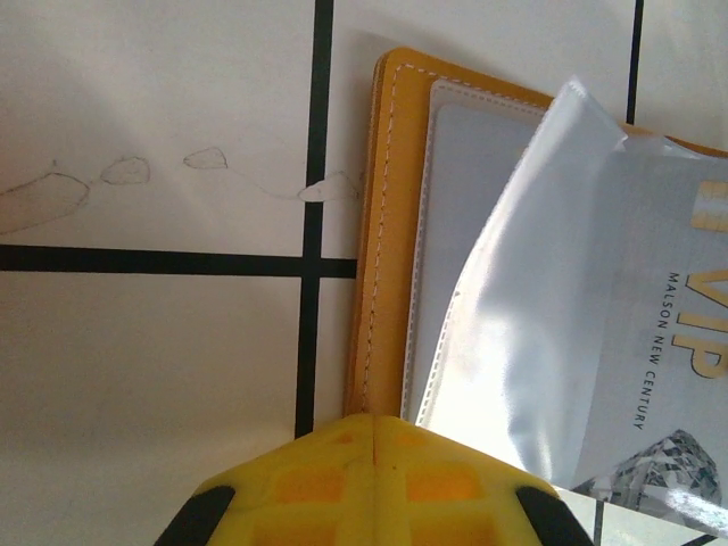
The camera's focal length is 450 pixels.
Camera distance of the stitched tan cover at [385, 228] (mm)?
92 mm
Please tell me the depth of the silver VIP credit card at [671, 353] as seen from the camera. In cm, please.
11.2 cm
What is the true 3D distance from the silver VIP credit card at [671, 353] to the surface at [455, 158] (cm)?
7.4 cm
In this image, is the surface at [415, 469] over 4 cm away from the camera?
Yes
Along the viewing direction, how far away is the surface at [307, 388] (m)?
0.091 m
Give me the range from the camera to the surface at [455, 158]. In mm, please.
98 mm
